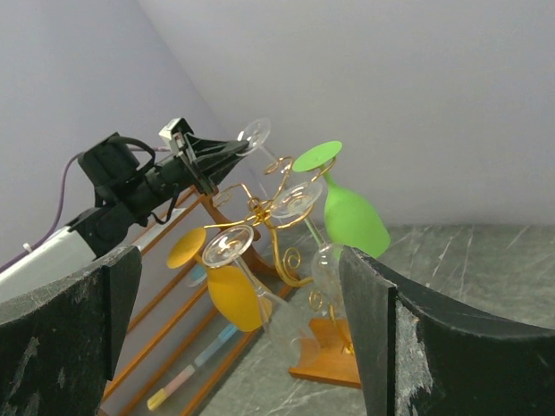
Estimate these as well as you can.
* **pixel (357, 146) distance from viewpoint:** 83 cm
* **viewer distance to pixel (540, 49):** 53 cm
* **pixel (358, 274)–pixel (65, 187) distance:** 82 cm
